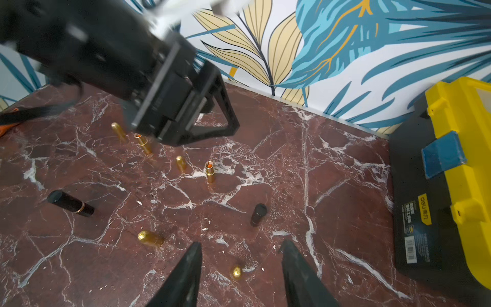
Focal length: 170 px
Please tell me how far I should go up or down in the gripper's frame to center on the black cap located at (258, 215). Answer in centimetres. 12.2 centimetres down.
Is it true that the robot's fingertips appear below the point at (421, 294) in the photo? No.
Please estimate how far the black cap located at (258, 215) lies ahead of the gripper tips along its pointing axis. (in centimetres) 14.4 centimetres.
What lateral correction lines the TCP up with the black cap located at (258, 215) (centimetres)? 2.7 centimetres right.
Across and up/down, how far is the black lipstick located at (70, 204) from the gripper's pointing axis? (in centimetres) 28.4 centimetres left, 11.3 centimetres down.
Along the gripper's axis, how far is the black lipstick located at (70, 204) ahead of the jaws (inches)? 6.1 inches.
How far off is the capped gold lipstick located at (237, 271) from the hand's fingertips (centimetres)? 17.9 centimetres.
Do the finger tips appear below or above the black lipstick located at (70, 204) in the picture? Below.
